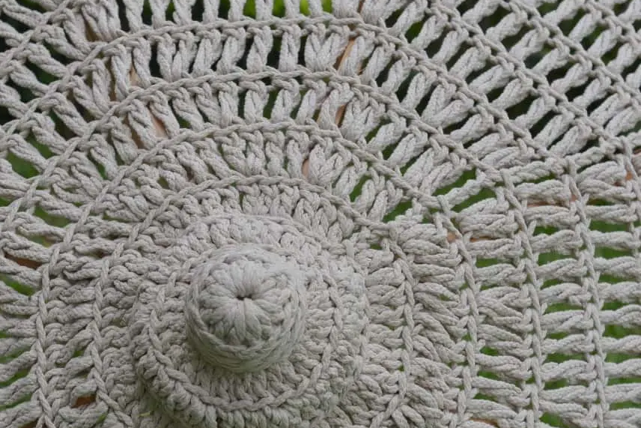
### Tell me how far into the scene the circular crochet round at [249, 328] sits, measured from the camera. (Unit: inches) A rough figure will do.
24 inches

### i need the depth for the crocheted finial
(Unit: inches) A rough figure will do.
24 inches

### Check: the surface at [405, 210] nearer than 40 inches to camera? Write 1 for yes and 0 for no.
1

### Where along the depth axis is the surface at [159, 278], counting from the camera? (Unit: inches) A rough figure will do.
26 inches

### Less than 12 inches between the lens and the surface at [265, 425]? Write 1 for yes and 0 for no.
0

